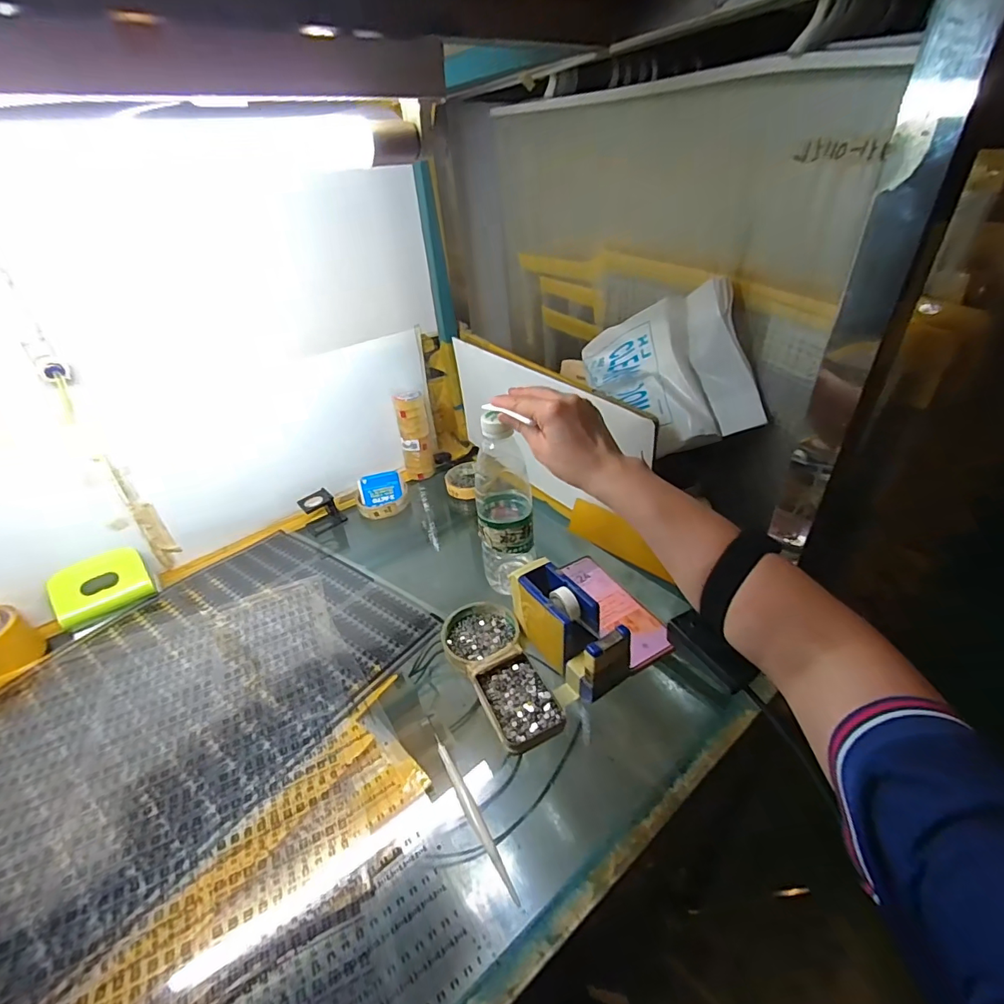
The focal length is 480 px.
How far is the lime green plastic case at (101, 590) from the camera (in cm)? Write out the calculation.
Edge pixels: (51, 609), (146, 564)
Real size parallel to the image plane ≈ 13.0 cm
Size in the image = √((146 − 51)² + (609 − 564)²) = 105 px
Distance = focal length × real size / size in the image = 480 × 13.0 / 105 = 59.4 cm
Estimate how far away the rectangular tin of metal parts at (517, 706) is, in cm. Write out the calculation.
Edge pixels: (492, 656), (541, 744)
Real size parallel to the image plane ≈ 9.7 cm
Size in the image = √((541 − 492)² + (744 − 656)²) = 101 px
Distance = focal length × real size / size in the image = 480 × 9.7 / 101 = 46.1 cm
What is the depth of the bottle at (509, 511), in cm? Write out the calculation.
Edge pixels: (494, 411), (506, 595)
Real size parallel to the image plane ≈ 21.0 cm
Size in the image = √((506 − 494)² + (595 − 411)²) = 184 px
Distance = focal length × real size / size in the image = 480 × 21.0 / 184 = 54.8 cm
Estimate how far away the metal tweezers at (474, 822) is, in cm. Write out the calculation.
Edge pixels: (436, 738), (520, 907)
Real size parallel to the image plane ≈ 15.2 cm
Size in the image = √((520 − 436)² + (907 − 738)²) = 189 px
Distance = focal length × real size / size in the image = 480 × 15.2 / 189 = 38.6 cm
